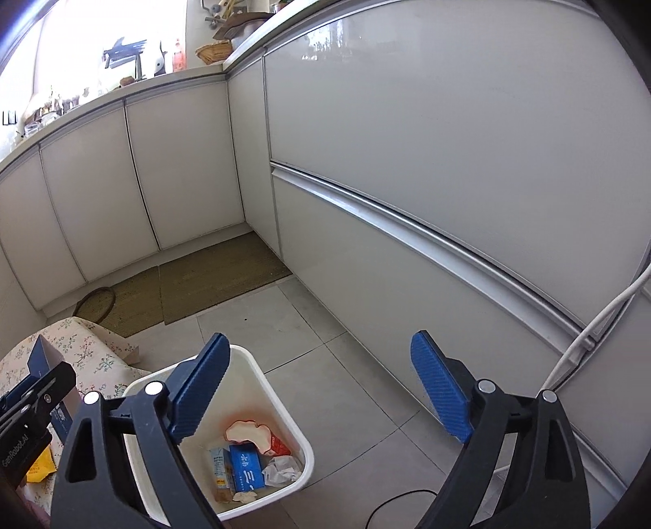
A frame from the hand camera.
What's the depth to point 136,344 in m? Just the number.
0.620

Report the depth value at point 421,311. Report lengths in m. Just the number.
0.335

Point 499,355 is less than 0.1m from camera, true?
no

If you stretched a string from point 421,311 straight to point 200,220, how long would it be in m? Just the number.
0.925

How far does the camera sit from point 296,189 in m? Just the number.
0.538

